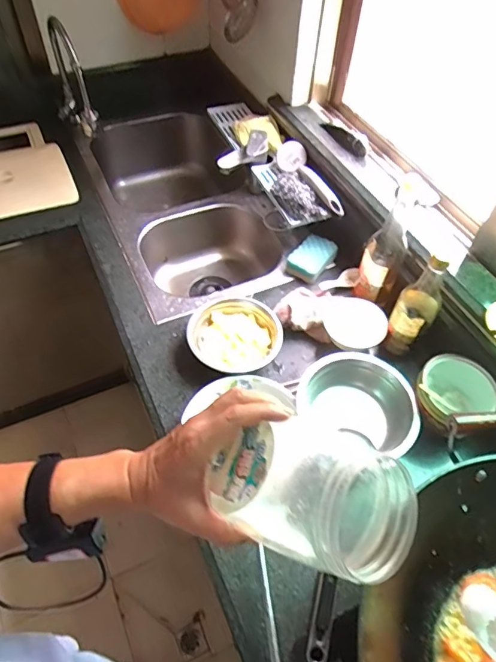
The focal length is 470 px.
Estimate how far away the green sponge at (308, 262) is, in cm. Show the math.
Opposite edges: (293, 276), (329, 240)
True size ≈ 11.3 cm
Apparent size = √((329 - 293)² + (276 - 240)²) = 51 px
Distance from the camera = focal length × true size / apparent size = 470 × 11.3 / 51 = 104.1 cm
